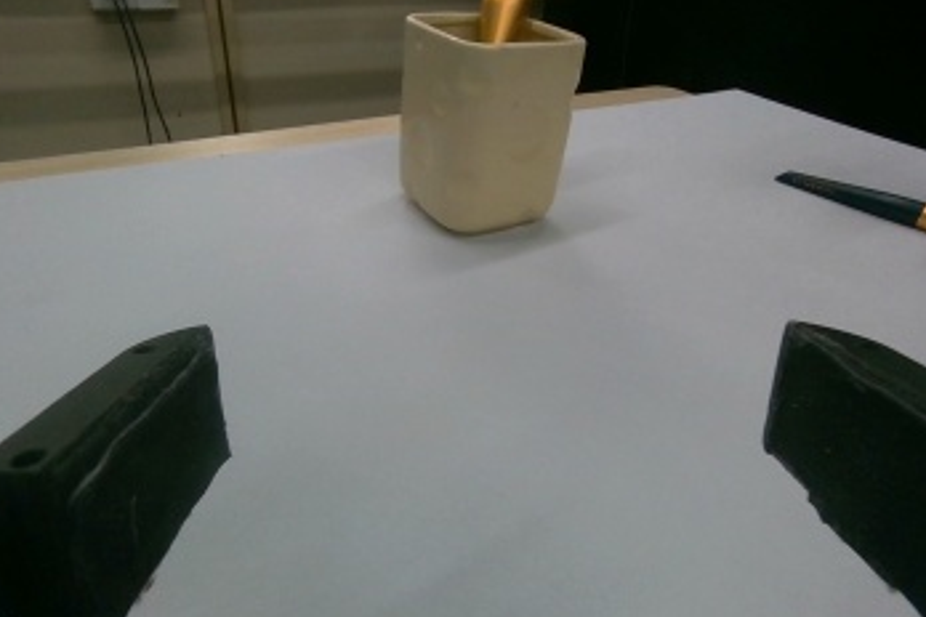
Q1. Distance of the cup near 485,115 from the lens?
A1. It's roughly 296 mm from the lens.

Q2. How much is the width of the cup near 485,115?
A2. About 95 mm, judging by the image.

